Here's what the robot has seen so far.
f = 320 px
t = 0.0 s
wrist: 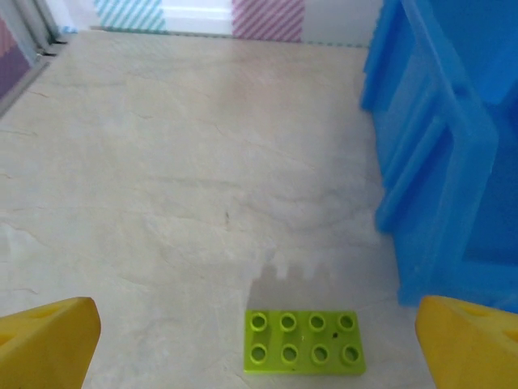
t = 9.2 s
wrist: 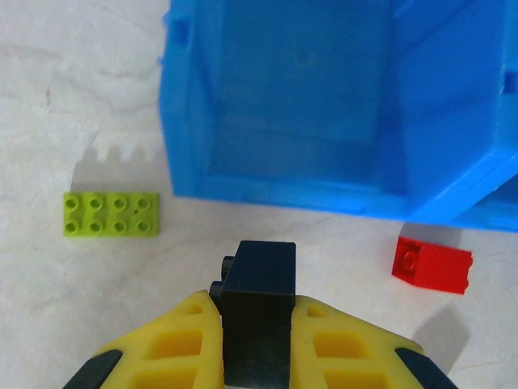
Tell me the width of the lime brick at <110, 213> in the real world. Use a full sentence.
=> The lime brick at <110, 213> has a width of 0.030 m.
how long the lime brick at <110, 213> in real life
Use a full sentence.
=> In the real world, the longest dimension of the lime brick at <110, 213> is about 0.065 m.
